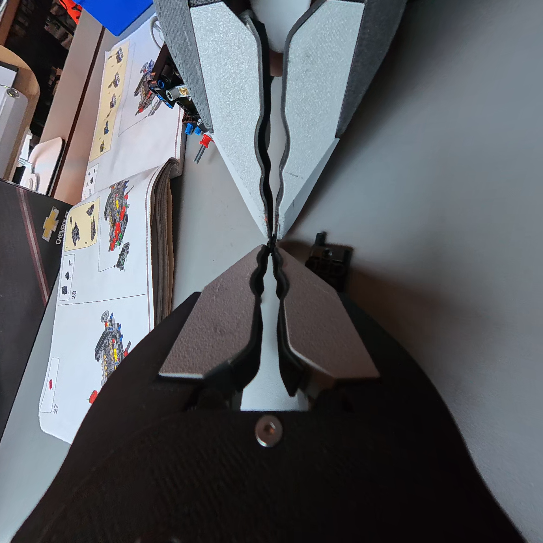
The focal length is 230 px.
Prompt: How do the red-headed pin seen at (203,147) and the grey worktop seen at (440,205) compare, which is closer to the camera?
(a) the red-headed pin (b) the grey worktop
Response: b

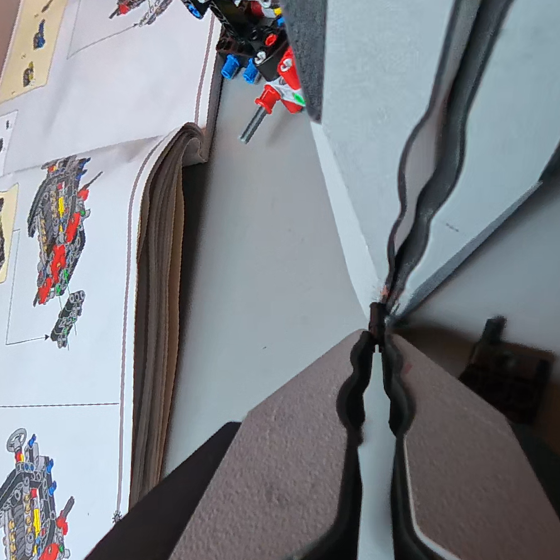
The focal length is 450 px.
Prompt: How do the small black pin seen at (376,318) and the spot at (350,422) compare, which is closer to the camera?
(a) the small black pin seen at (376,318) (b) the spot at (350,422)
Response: b

